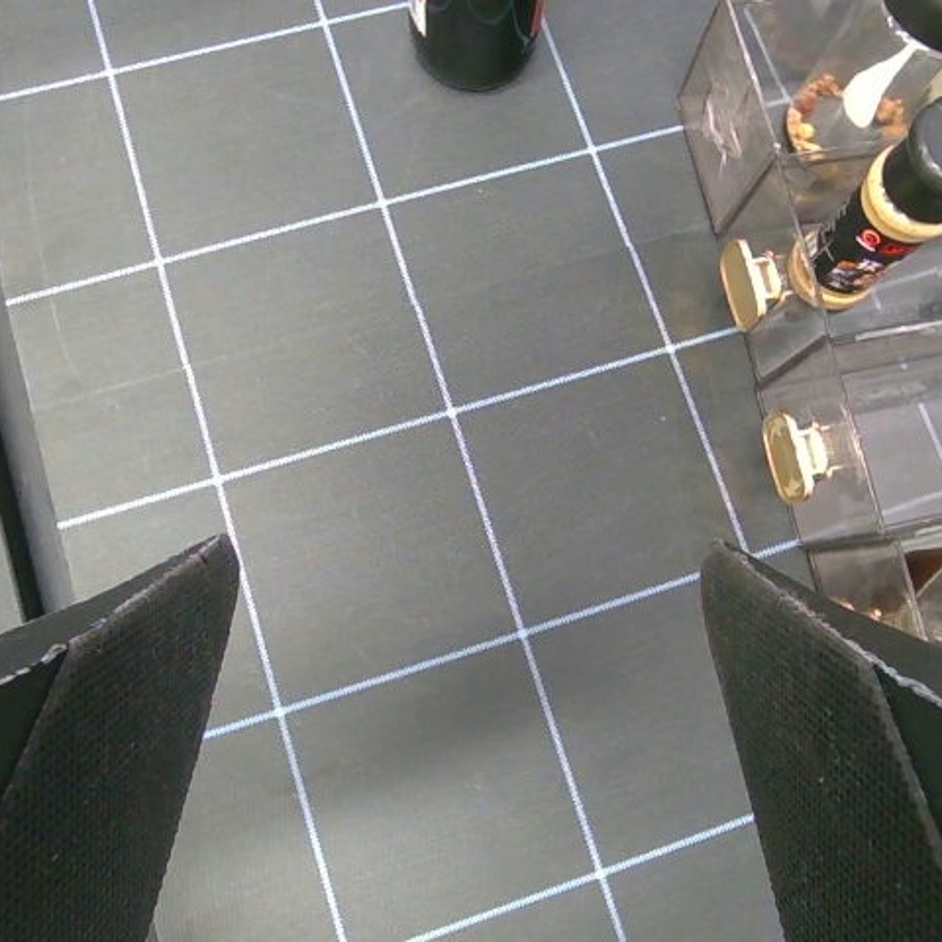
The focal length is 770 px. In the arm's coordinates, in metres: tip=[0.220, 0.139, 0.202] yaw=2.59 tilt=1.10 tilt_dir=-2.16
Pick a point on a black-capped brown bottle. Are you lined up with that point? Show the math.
Black-capped brown bottle: at (473, 44)
Where the gripper would land, going straight down: (435, 607)
Gap right in the picture ~ 0.010 m
Gap up in the picture ~ 0.254 m
Picture right, in the arm's axes = (cos(yaw), sin(yaw)) = (cos(2.59), sin(2.59)) = (-0.852, 0.524)
Picture up, in the arm's axes = (-sin(yaw), cos(yaw)) = (-0.524, -0.852)
Move = gap right * picture right + gap up * picture up = 0.010 * (-0.852, 0.524) + 0.254 * (-0.524, -0.852) = (-0.142, -0.211) m
Target = tip + move = (0.220, 0.139) + (-0.142, -0.211) = (0.078, -0.072) m
Distance to move = sqrt((-0.142)**2 + (-0.211)**2) = 0.254 m
Lined up (within 0.02 m)? 0.254 >= 0.02, so no
